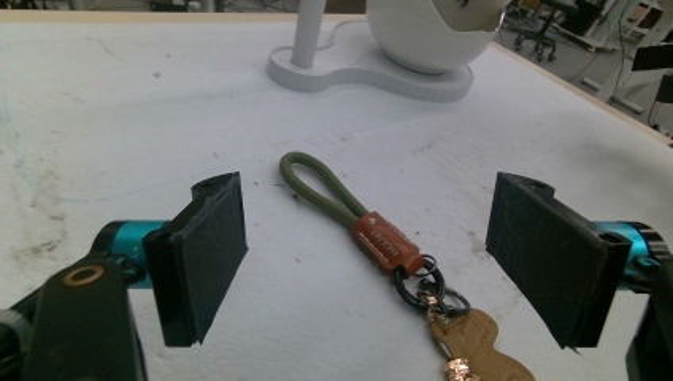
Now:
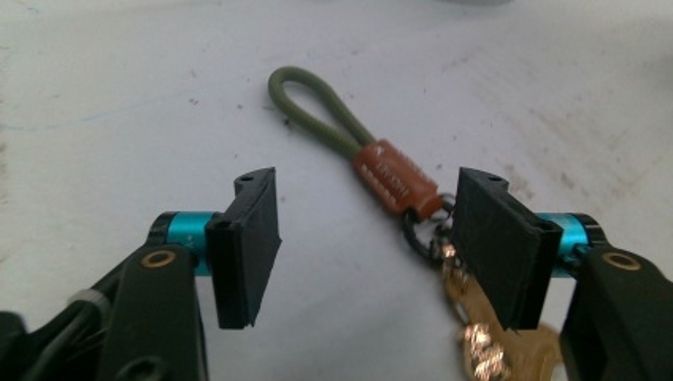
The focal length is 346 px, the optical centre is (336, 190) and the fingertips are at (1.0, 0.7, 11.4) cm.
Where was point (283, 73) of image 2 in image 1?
[291, 157]
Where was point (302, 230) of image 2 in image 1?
[315, 285]
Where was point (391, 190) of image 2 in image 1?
[384, 252]
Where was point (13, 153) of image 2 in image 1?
[71, 221]
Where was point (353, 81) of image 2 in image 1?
[344, 163]
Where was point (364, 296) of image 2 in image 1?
[368, 338]
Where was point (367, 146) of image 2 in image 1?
[362, 217]
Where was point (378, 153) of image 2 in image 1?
[372, 222]
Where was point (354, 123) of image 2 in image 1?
[351, 198]
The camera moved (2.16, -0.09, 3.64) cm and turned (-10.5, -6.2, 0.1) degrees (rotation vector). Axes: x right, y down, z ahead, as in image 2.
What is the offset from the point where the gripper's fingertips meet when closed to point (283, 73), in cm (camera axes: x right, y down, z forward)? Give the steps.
In image 1: (291, 157)
Lens distortion: small
With the camera's turn undone = (291, 157) rotated by (10.5, 6.2, -0.1) degrees = (328, 92)
Parallax in x = 328 - 283 = 45 px
Pixels from centre = 328 - 336 = -8 px
Depth = (focal length * move right - pixels from centre * move ahead) / parallax = (346 * 2.16 - (-8) * 3.64) / 45 = (747.36 - (-29.12)) / 45 = 776.48 / 45 = 17.3 cm
Right of the camera = (x - centre x) * depth / focal length = (283 - 336) * 17.3 / 346 = -2.7 cm
Down from the camera = (y - centre y) * depth / focal length = (73 - 190) * 17.3 / 346 = -5.9 cm
Offset = (right, down, depth) - fingertips = (-2.7, -5.9, 17.3) - (1.0, 0.7, 11.4) = (-3.7, -6.6, 5.9) cm
Would the fingertips close on that exact spot? no
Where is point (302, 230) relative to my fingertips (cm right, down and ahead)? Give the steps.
In image 1: (315, 285)
Lens distortion: small
With the camera's turn undone = (315, 285) rotated by (10.5, 6.2, -0.1) degrees = (353, 219)
Parallax in x = 353 - 302 = 51 px
Pixels from centre = 353 - 336 = 17 px
Depth = (focal length * move right - pixels from centre * move ahead) / parallax = (346 * 2.16 - 17 * 3.64) / 51 = (747.36 - 61.88) / 51 = 685.48 / 51 = 13.4 cm
Right of the camera = (x - centre x) * depth / focal length = (302 - 336) * 13.4 / 346 = -1.3 cm
Down from the camera = (y - centre y) * depth / focal length = (230 - 190) * 13.4 / 346 = 1.5 cm
Offset = (right, down, depth) - fingertips = (-1.3, 1.5, 13.4) - (1.0, 0.7, 11.4) = (-2.3, 0.8, 2.0) cm
Would the fingertips close on that exact spot? no
